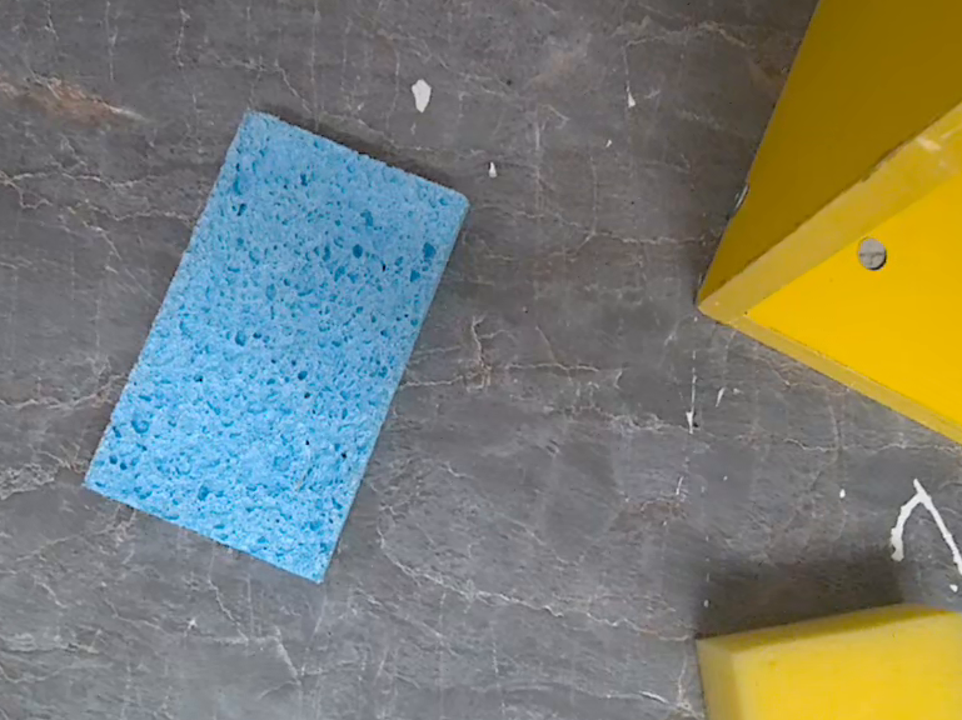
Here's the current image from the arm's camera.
Distance from the blue sponge located at (260,386) to the yellow sponge located at (845,704)?
18.6 cm.
Find the distance between the yellow sponge located at (845,704) and the camera.
23.0 cm.
How much is the width of the blue sponge located at (260,386)?
7.4 cm.
For this image, determine the depth of the blue sponge located at (260,386).
25.2 cm.
From end to end, how long is the blue sponge located at (260,386)?
11.9 cm.
